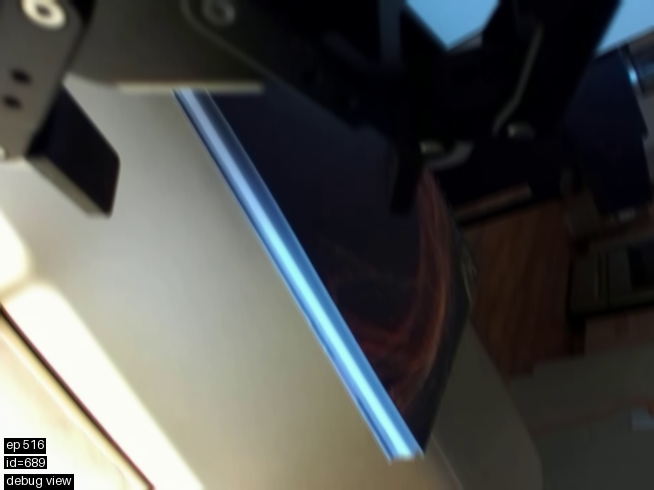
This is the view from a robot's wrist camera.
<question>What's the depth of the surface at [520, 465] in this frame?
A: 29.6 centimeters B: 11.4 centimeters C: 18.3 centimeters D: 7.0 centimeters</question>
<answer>A</answer>
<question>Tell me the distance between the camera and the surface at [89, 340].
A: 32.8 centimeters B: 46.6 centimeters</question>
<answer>A</answer>
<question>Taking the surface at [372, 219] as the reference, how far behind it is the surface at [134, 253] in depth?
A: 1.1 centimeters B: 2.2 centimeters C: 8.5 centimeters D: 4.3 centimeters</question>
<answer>D</answer>
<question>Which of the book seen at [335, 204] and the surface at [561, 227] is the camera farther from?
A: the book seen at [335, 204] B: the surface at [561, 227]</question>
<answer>B</answer>
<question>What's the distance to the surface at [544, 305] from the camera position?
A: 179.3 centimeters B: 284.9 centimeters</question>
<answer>B</answer>
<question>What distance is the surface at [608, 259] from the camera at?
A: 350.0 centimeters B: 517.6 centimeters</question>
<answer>A</answer>
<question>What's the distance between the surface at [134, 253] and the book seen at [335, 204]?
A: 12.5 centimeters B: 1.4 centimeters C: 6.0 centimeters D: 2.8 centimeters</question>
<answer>A</answer>
